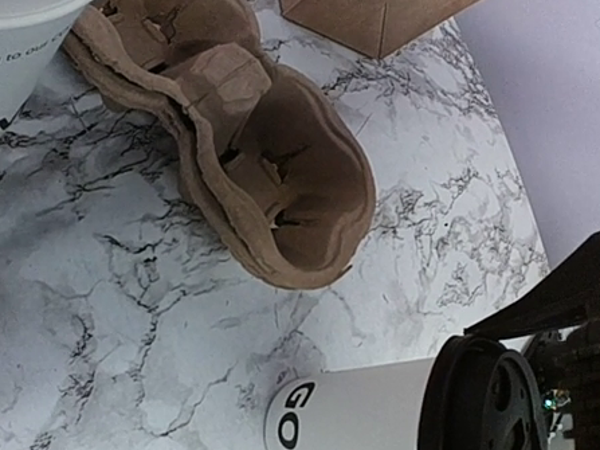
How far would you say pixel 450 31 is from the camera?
583mm

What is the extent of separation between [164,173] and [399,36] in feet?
0.836

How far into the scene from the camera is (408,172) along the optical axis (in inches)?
15.62

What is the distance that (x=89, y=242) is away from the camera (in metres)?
0.199

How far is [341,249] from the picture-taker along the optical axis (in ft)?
0.752

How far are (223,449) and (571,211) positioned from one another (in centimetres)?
63.4

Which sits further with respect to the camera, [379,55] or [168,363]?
[379,55]

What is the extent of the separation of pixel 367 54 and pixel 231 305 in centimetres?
27.3

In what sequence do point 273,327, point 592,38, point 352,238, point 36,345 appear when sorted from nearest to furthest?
point 36,345, point 352,238, point 273,327, point 592,38

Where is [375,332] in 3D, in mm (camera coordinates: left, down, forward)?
(-53, 76, 313)

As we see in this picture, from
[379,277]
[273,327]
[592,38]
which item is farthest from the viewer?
[592,38]

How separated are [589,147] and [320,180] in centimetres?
53.7

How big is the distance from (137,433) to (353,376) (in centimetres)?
10.7

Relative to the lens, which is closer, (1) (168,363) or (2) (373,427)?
(2) (373,427)

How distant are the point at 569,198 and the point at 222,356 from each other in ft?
2.018

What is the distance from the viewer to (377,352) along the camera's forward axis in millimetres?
308

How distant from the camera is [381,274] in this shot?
1.095 feet

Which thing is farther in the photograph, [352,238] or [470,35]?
[470,35]

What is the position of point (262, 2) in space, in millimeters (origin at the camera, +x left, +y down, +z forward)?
(30, -176, 328)

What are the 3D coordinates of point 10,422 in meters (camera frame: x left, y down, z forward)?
(0.123, 0.081, 0.151)

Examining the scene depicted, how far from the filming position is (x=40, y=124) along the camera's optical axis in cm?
19.5

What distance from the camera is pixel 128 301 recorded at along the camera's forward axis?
204mm

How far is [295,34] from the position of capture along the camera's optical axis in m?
0.344
